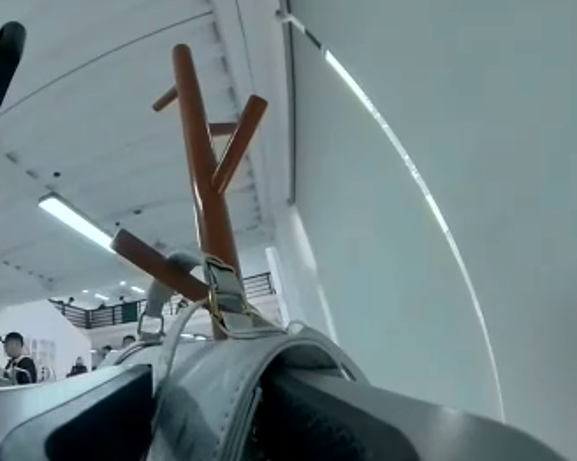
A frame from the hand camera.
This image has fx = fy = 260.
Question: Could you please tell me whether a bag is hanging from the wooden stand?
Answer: Yes, it is.

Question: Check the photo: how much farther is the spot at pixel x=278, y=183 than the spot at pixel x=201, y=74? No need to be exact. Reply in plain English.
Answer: About 88 centimetres.

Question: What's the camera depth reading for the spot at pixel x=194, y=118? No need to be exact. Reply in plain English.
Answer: It's roughly 28 centimetres from the lens.

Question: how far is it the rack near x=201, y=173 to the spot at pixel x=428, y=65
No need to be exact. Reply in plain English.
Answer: Roughly 54 centimetres.

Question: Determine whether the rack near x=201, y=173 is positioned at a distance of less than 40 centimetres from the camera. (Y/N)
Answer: Y

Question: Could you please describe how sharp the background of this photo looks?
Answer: Rather soft and low in detail.

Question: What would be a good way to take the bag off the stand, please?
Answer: Lift its handle up and off the peg.

